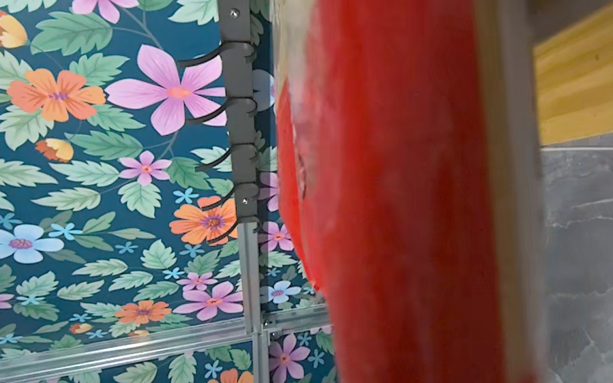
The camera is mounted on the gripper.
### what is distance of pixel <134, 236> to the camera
About 81.2 cm

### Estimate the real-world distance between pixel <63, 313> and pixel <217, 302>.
About 24.1 cm

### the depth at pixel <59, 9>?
About 52.6 cm

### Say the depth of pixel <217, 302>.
About 101.5 cm

